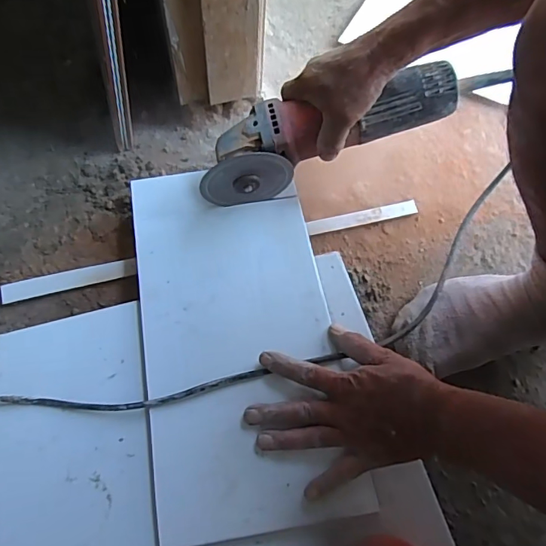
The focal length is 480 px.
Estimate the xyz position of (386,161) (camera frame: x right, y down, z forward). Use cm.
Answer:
(14.4, -14.6, 62.8)

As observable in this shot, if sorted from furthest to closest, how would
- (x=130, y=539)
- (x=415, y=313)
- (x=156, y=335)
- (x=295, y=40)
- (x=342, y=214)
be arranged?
1. (x=295, y=40)
2. (x=342, y=214)
3. (x=415, y=313)
4. (x=156, y=335)
5. (x=130, y=539)

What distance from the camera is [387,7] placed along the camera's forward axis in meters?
0.732

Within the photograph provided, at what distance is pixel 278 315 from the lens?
0.485 metres

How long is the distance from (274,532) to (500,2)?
46.8cm

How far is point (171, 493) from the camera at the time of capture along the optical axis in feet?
1.353

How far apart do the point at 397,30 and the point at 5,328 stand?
0.499 m

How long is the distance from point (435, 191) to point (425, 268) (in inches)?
4.30

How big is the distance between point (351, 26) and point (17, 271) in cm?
58.4

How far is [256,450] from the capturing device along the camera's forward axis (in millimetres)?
432

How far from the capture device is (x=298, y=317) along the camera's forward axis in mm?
485

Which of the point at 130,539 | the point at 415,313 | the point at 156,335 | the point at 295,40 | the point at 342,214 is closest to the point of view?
the point at 130,539

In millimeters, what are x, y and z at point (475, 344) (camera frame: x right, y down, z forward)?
(197, 69, 495)

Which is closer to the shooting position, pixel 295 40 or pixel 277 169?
pixel 277 169

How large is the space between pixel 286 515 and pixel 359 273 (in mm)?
268

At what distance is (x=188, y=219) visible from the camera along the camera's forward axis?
519 mm

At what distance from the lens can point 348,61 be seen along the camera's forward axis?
43.2cm

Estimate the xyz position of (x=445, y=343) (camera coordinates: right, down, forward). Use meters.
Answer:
(0.172, 0.070, 0.503)

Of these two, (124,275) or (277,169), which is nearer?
(277,169)

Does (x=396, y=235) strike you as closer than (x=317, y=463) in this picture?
No

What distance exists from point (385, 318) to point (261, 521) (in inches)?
9.70

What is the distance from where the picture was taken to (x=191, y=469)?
0.421 metres

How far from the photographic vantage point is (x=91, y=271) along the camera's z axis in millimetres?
531
